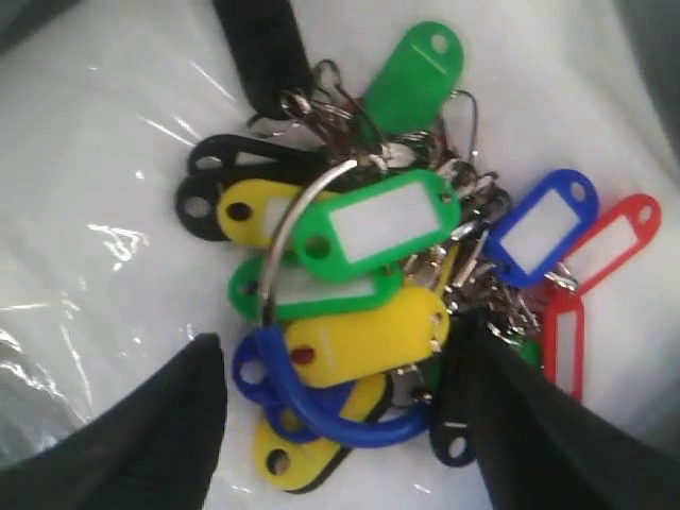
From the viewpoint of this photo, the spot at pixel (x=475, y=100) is 18.6 cm away.
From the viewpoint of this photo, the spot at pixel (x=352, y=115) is 16.2 cm away.
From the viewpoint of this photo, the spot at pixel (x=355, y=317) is 14.7 cm away.
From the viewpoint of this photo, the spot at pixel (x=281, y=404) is 15.3 cm away.
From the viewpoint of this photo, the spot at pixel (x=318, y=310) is 14.2 cm away.
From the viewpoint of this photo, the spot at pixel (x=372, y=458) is 18.4 cm away.
